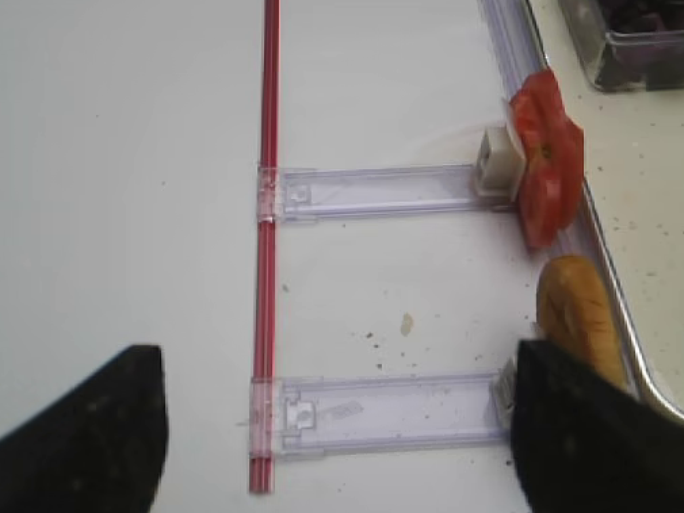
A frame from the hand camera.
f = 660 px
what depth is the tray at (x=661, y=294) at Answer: approx. 36.4cm
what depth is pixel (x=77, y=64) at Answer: approx. 47.1cm
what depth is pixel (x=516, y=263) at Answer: approx. 37.8cm
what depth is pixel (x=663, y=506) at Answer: approx. 7.2cm
